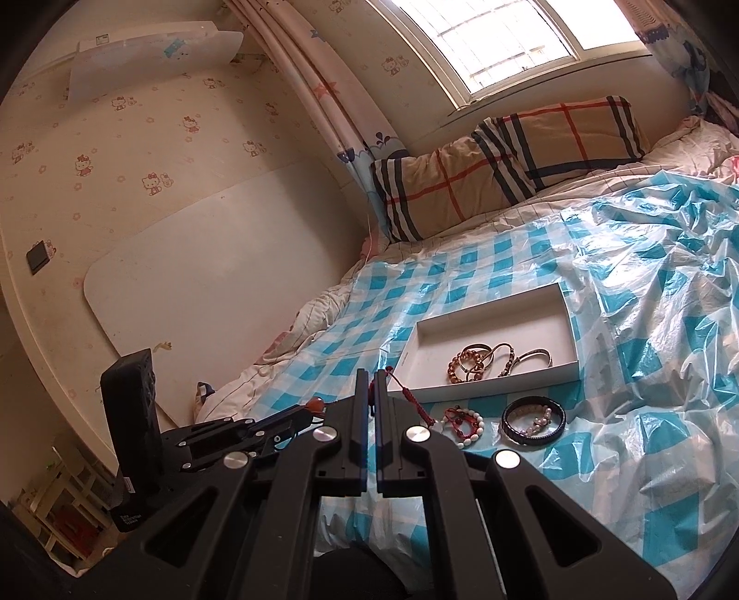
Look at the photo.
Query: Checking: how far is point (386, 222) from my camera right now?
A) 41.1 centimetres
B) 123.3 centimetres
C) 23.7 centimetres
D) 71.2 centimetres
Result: B)
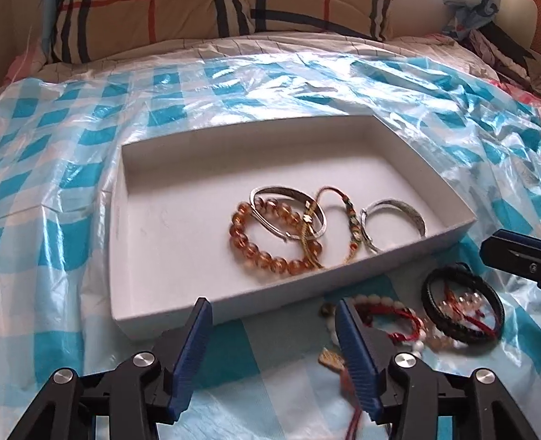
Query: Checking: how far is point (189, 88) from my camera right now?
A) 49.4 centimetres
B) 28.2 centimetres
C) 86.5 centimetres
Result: A)
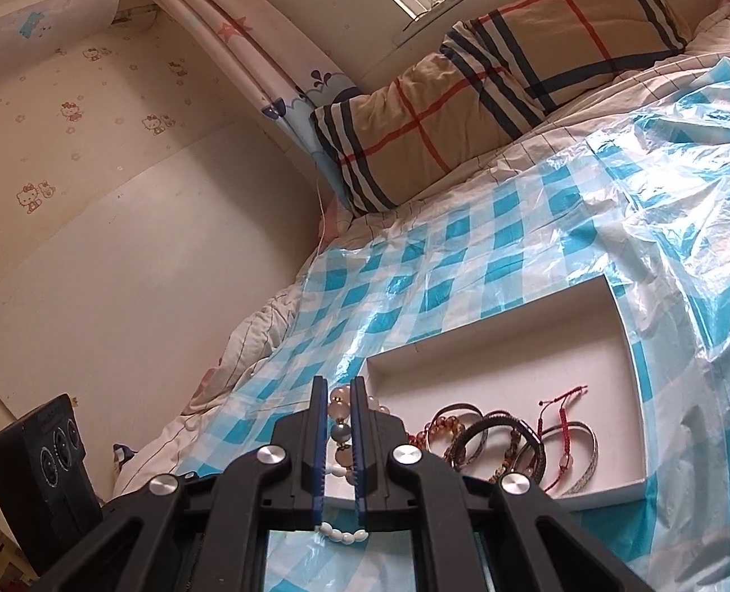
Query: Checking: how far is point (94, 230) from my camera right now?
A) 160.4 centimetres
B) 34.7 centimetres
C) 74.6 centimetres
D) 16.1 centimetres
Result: C)
